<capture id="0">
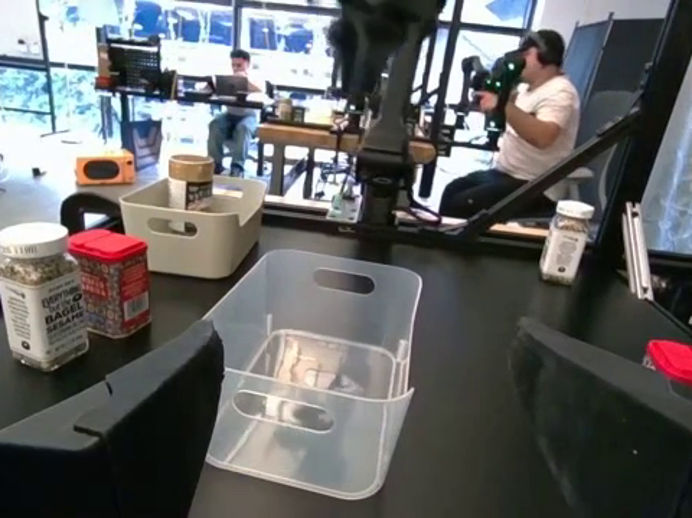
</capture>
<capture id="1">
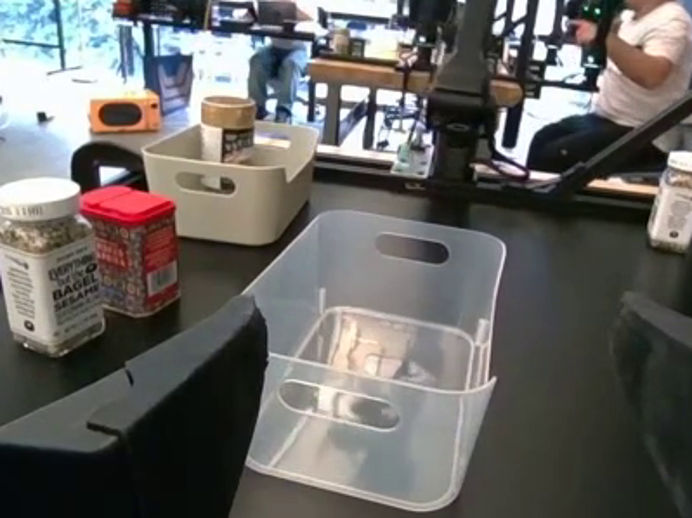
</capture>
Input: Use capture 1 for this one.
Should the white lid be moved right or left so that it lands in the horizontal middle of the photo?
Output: Right
